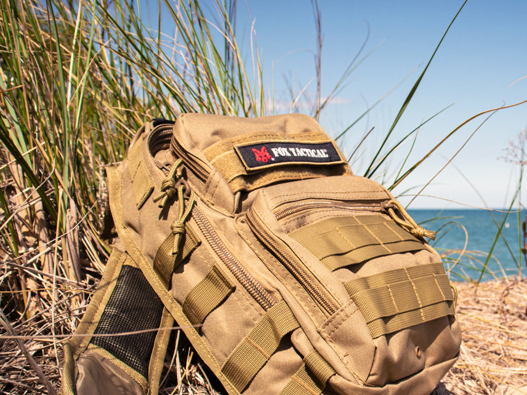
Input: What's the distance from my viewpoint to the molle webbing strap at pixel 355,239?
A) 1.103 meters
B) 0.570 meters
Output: B
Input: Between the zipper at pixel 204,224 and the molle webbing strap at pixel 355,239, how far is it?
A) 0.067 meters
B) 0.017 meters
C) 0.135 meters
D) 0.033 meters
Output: C
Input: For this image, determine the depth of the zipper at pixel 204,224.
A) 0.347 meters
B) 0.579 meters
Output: B
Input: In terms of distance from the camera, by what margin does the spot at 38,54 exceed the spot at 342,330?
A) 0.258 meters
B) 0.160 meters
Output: B
